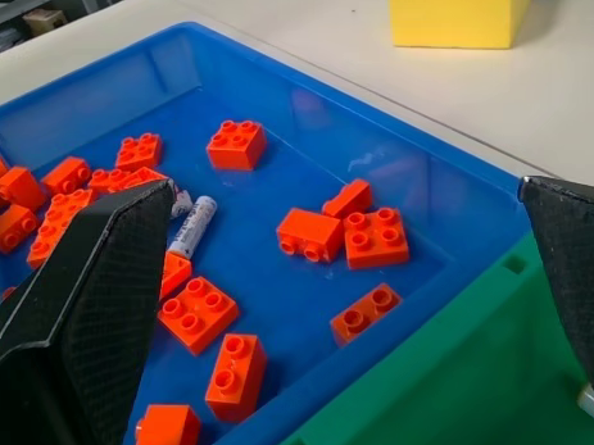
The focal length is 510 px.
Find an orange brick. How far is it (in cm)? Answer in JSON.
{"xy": [349, 323], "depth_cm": 22.2}
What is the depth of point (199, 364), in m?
0.23
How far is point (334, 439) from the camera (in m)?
0.13
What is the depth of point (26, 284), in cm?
6.4
